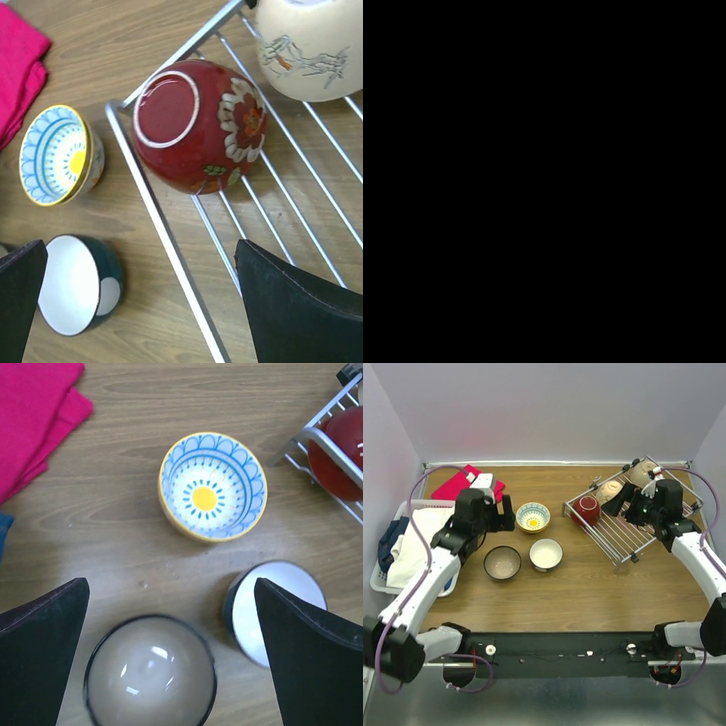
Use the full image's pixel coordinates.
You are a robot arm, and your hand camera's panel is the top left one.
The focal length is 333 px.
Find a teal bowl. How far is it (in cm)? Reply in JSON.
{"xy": [81, 283], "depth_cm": 37.6}
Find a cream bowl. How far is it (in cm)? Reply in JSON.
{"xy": [328, 42], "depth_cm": 20.3}
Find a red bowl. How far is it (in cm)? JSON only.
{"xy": [197, 127], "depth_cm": 23.7}
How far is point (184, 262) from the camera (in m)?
0.25
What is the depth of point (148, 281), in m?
0.38
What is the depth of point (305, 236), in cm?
28.8
